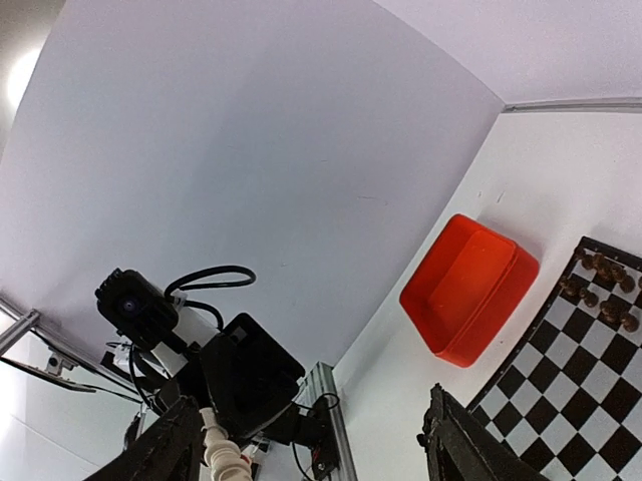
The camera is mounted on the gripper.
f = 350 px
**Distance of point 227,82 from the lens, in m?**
0.599 m.

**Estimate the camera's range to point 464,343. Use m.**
0.404 m.

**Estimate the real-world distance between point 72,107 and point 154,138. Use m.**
0.215 m.

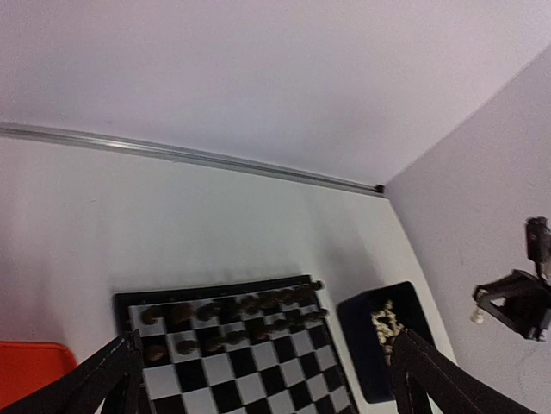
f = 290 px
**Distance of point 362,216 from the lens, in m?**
0.655 m.

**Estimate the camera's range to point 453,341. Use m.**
0.617 m.

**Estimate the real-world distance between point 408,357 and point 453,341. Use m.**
0.771 m.

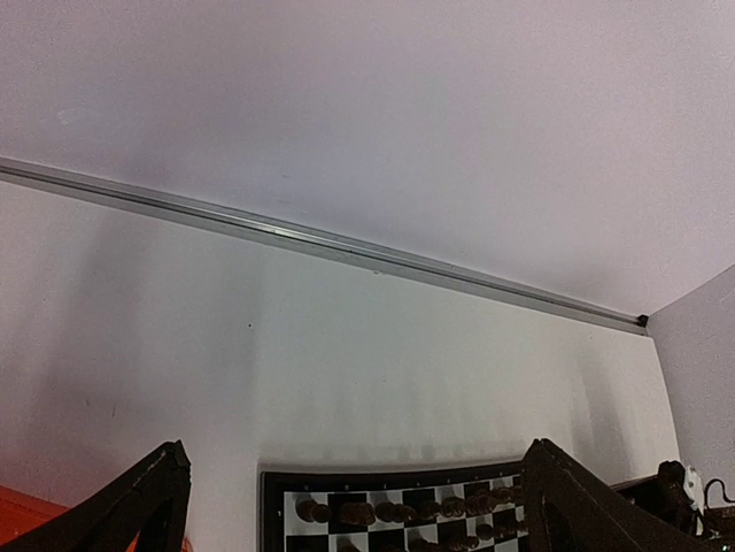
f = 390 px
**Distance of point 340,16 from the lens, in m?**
0.226 m.

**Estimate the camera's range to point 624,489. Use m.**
0.323 m.

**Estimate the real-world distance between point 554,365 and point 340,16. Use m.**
0.455 m.

